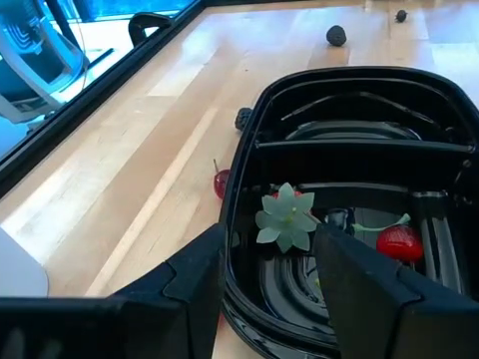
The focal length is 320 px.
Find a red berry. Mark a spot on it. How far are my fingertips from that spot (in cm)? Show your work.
Where the fingertips would meet: at (273, 239), depth ≈ 11.0 cm
Red berry: at (398, 244), depth ≈ 18.4 cm
Ahead = object depth − fingertip depth = 18.4 − 11.0 = 7.4 cm
Right of the fingertips ≈ 7.9 cm
Down from the fingertips ≈ 1.6 cm
Total distance = √(ahead² + right² + down²) = √(7.4² + 7.9² + 1.6²) = 10.9 cm
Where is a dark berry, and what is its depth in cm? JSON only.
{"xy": [336, 36], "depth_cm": 41.7}
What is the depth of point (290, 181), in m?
0.244
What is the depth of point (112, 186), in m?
0.277
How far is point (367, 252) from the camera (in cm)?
8.1
